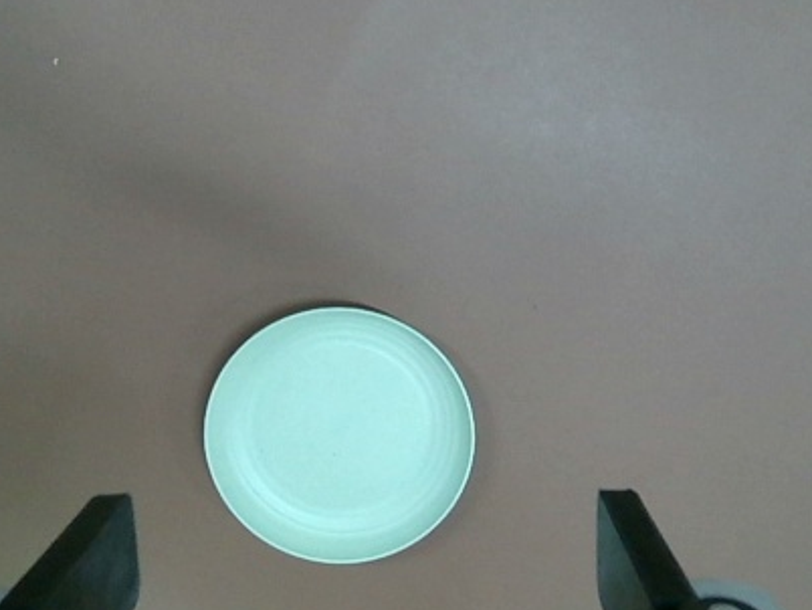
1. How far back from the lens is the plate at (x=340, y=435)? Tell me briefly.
I'd say 66.3 cm.
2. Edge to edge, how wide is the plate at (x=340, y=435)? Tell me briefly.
Approximately 22.3 cm.
